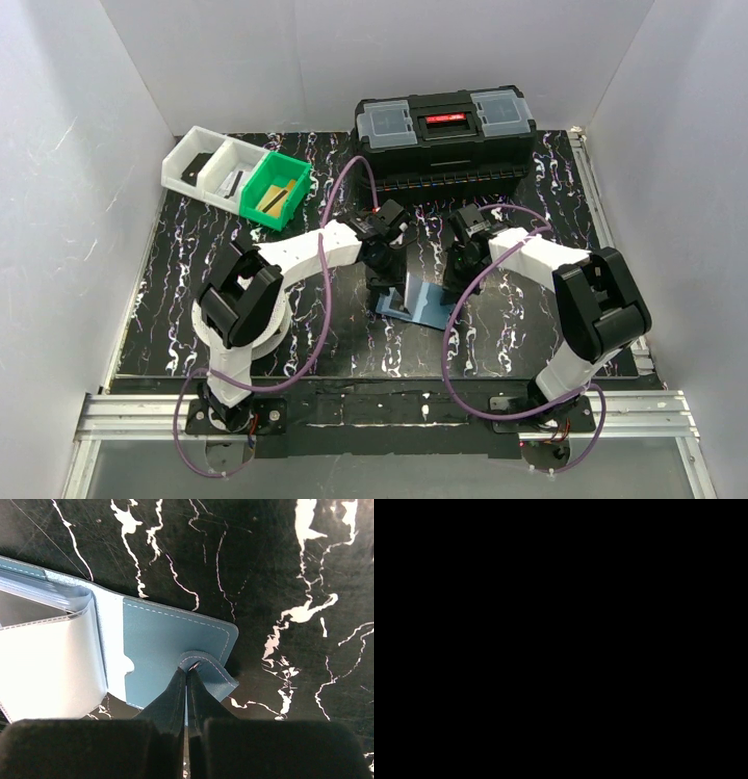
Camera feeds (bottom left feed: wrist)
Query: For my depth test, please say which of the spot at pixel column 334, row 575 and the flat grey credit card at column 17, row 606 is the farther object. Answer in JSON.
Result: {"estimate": "flat grey credit card at column 17, row 606"}
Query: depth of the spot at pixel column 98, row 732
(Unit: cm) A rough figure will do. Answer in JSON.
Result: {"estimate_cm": 3}
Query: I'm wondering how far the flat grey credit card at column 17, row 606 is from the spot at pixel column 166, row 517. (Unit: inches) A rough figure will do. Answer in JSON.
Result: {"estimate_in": 4}
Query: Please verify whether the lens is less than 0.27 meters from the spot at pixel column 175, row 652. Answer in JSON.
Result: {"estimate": true}
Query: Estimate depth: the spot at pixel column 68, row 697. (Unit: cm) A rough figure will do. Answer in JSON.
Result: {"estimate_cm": 15}
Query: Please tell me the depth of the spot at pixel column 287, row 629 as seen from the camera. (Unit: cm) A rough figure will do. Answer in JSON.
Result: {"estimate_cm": 12}
